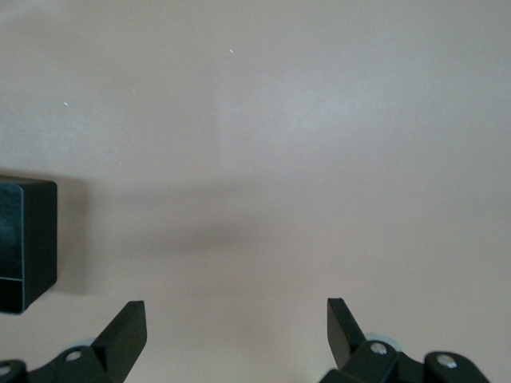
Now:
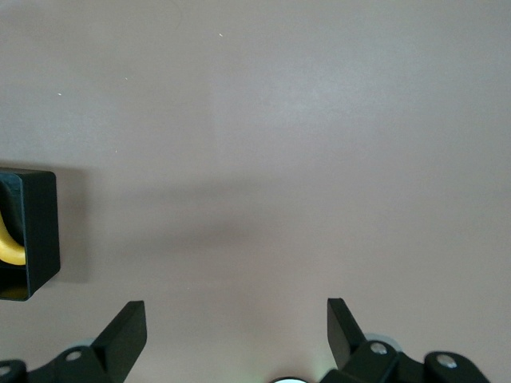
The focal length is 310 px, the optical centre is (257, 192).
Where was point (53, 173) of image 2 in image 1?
[54, 183]
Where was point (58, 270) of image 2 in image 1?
[55, 281]
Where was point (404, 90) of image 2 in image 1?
[412, 111]
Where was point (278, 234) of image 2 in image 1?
[281, 251]
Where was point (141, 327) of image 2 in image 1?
on the gripper
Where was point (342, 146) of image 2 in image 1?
[348, 165]
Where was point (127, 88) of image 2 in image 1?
[134, 100]
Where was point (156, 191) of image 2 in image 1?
[159, 205]
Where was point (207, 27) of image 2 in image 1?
[217, 42]
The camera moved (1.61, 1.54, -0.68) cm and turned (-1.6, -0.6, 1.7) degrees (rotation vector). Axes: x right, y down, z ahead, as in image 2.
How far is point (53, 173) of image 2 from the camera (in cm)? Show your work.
Same point in image 1: (54, 183)
Lens distortion: small
With the camera's turn undone = (54, 183) rotated by (1.6, 0.6, -1.7) degrees = (58, 180)
Disparity in y = 180 − 173 = 7 px, too small to triangulate
Estimated depth ≈ 62.7 cm
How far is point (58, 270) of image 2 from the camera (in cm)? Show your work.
Same point in image 1: (55, 281)
Lens distortion: small
With the camera's turn undone = (55, 281) rotated by (1.6, 0.6, -1.7) degrees = (64, 277)
Disparity in y = 277 − 270 = 7 px, too small to triangulate
Estimated depth ≈ 66.1 cm
